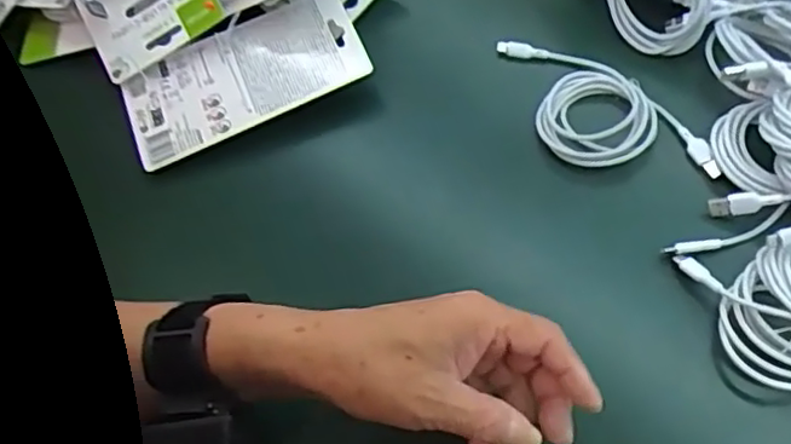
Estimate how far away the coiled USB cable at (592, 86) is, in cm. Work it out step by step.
Edge pixels: (498, 42), (721, 176)
Actual span ≈ 19.5 cm
Span in pixels = sqrt((721 - 498)^2 + (176 - 42)^2) = 260 px
Focal length ≈ 750 px
Distance from the camera = focal length * actual span / span in pixels = 750 * 19.5 / 260 = 56.2 cm
